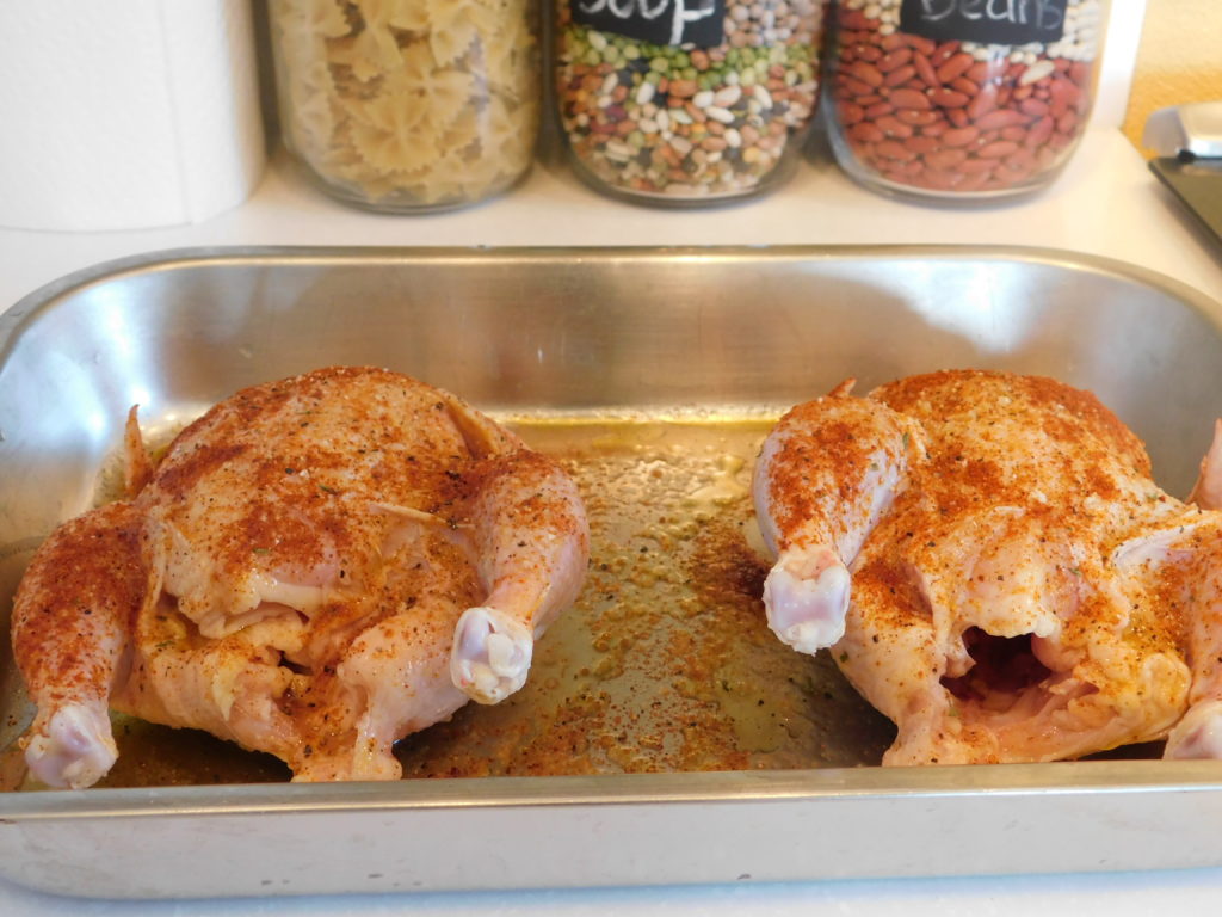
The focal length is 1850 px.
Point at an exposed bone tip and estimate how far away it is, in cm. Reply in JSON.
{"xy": [807, 605], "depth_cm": 60.0}
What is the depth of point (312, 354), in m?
0.816
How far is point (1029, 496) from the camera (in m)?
0.653
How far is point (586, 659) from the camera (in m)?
0.696
